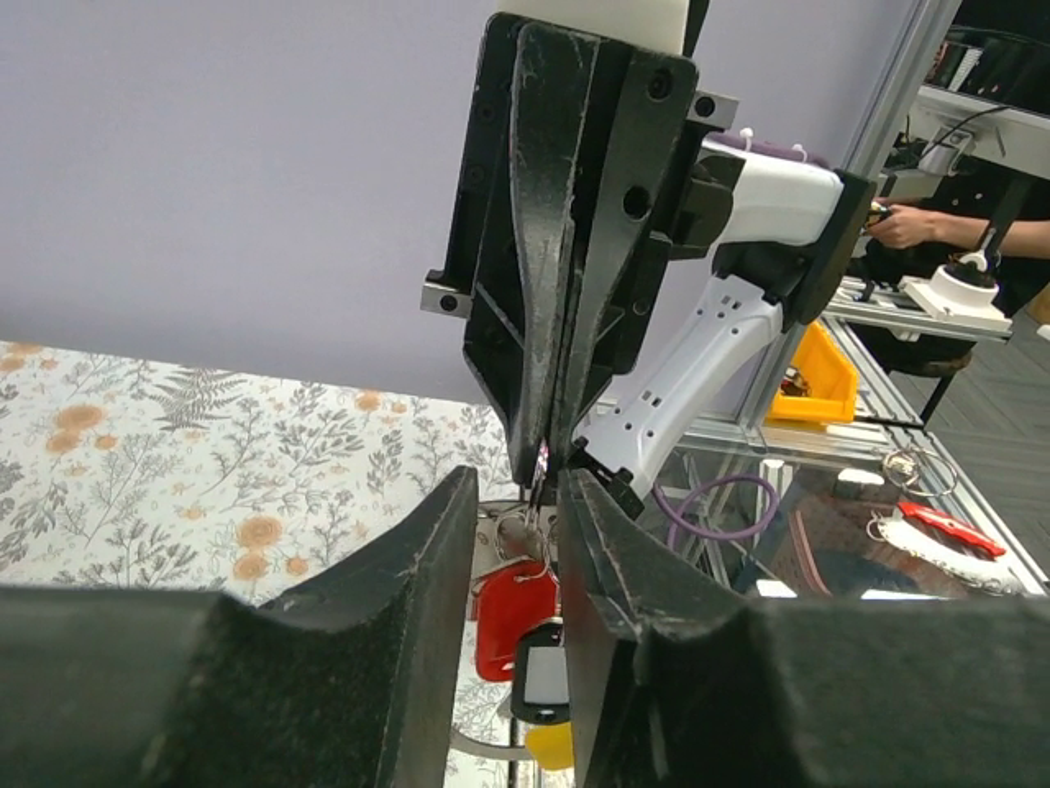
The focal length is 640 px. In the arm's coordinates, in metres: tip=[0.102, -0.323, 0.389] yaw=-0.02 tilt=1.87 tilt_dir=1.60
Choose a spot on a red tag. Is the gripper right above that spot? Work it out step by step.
Red tag: pixel (512, 608)
Spot straight below the gripper: (501, 540)
Gap right in the image ≈ 0.005 m
Gap up in the image ≈ -0.004 m
Image right, in the arm's axes = (cos(yaw), sin(yaw)) = (cos(-0.02), sin(-0.02)) = (1.000, -0.020)
Image up, in the arm's axes = (-sin(yaw), cos(yaw)) = (0.020, 1.000)
Move = gap right × image right + gap up × image up = 0.005 × (1.000, -0.020) + (-0.004) × (0.020, 1.000) = (0.005, -0.004) m
New position = tip + move = (0.102, -0.323) + (0.005, -0.004) = (0.107, -0.327) m
Distance to move = √(0.005² + (-0.004)²) = 0.006 m
Lined up (within 0.02 m)? 0.006 < 0.02, so yes
